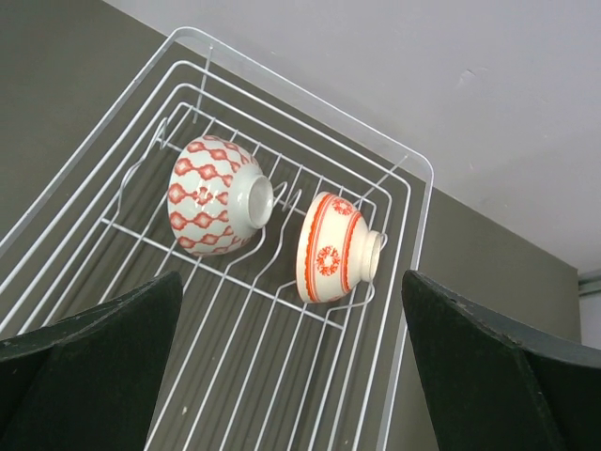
lens-to-point column 521, row 150 distance ... 0.468 metres.
3D dist point column 246, row 408 to point column 544, row 349 ... 0.329 metres.
further back: point column 294, row 224 or point column 155, row 294 ... Point column 294, row 224.
point column 435, row 352 depth estimate ... 0.115 metres.
point column 544, row 349 distance from viewpoint ... 0.075 metres.
point column 309, row 336 observed depth ... 0.399 metres.
